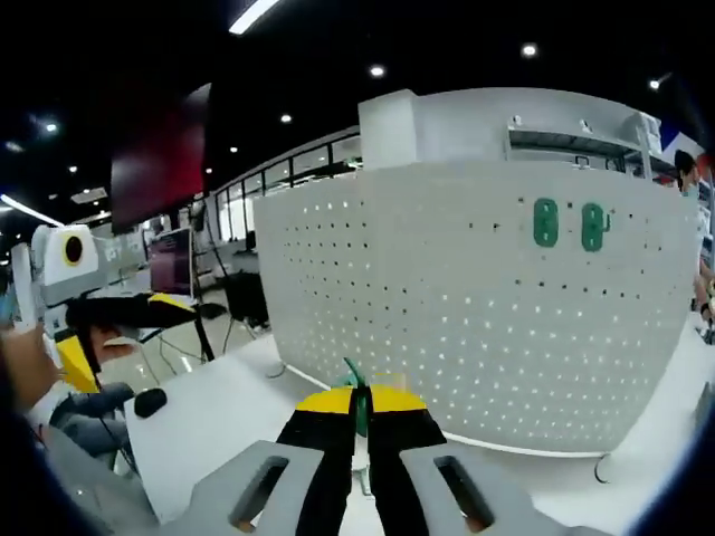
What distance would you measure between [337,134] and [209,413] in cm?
417.6

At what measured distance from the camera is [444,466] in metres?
0.048

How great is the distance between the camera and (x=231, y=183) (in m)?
5.631

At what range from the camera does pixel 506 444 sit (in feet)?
0.755

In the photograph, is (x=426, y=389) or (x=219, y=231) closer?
(x=426, y=389)

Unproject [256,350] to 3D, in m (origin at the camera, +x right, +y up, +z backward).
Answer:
(-0.285, -0.201, -0.576)

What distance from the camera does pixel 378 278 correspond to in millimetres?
293

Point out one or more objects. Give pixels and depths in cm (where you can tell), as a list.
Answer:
- plate (447, 313): 24.9 cm
- green hook assembly (356, 385)

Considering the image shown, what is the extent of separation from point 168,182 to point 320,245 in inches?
21.81

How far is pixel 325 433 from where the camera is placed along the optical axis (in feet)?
0.210

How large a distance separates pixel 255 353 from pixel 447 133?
107.97 inches

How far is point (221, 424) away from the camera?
311 millimetres

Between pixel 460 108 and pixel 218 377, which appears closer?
pixel 218 377

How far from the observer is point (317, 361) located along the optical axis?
1.379ft

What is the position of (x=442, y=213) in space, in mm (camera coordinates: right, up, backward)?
(83, 63, -224)

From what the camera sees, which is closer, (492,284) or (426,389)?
(492,284)

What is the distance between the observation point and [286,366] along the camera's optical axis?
505 millimetres

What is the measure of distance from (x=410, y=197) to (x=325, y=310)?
0.714 ft
